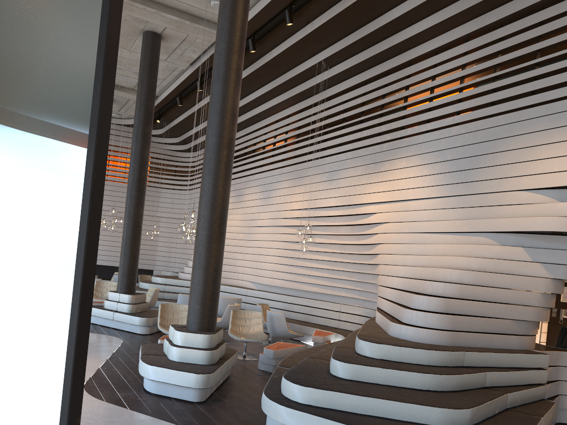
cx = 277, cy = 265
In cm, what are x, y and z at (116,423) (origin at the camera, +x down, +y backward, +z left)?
(147, -456, 151)

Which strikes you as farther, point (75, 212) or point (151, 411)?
point (151, 411)

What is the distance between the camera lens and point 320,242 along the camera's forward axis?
34.2 ft

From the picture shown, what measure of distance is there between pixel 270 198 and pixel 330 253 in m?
2.61

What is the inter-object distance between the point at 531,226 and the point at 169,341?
4.64 m

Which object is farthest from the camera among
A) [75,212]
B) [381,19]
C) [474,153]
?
[381,19]

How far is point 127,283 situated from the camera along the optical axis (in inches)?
387

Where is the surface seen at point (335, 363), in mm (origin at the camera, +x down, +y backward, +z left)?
(997, -4965, -584)

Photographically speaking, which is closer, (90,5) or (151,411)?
(90,5)

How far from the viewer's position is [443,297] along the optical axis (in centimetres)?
591

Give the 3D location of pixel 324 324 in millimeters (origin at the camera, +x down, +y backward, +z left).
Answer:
(1286, -10687, -1015)

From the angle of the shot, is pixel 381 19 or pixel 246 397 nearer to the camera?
pixel 246 397

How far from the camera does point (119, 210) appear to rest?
57.9ft

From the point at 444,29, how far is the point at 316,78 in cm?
321

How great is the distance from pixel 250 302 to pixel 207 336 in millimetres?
6392

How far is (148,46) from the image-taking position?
979 cm

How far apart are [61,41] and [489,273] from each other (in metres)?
5.70

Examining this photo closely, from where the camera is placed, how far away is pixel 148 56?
9.79 meters

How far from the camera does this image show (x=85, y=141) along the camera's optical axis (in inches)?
52.5

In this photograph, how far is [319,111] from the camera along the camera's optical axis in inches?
423

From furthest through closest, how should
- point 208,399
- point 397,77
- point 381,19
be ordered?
point 397,77 → point 381,19 → point 208,399

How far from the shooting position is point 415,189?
7803 mm

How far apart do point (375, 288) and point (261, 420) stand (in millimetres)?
4948
